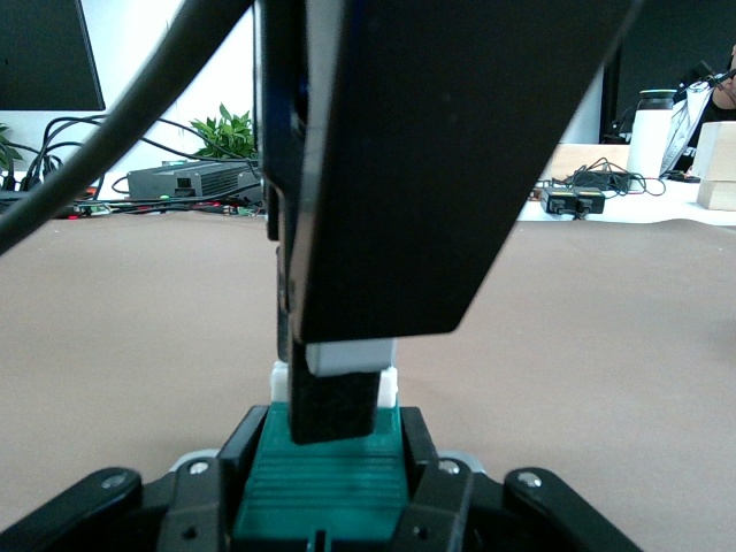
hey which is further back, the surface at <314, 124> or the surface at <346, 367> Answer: the surface at <346, 367>
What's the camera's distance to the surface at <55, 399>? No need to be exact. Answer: 20 cm
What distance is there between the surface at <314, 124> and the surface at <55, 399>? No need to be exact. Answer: 21 cm
